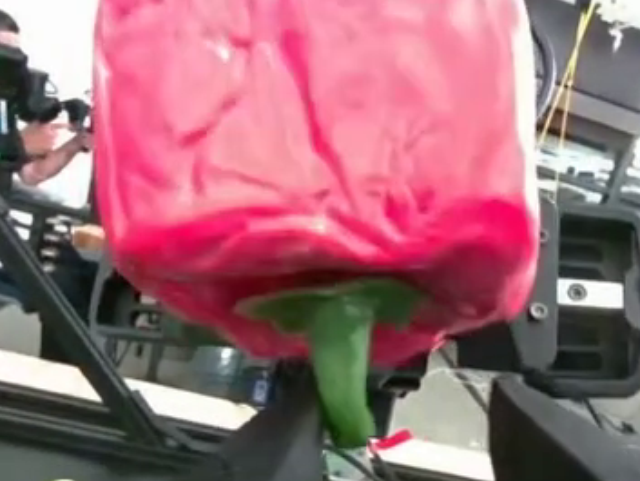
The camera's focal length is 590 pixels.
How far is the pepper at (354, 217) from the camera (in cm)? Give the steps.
True span ≈ 6.1 cm
Edge pixels: (102, 217), (539, 217)
Apparent span = 539 − 102 = 437 px
Distance from the camera = focal length × true span ÷ apparent span = 590 × 6.1 ÷ 437 = 8.2 cm
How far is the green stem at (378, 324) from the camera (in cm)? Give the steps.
True span ≈ 2.1 cm
Edge pixels: (313, 369), (421, 296)
Apparent span = √((421 − 313)² + (369 − 296)²) = 130 px
Distance from the camera = focal length × true span ÷ apparent span = 590 × 2.1 ÷ 130 = 9.5 cm
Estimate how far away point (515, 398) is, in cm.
9.2
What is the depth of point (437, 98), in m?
0.081
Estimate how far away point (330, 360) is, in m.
0.094
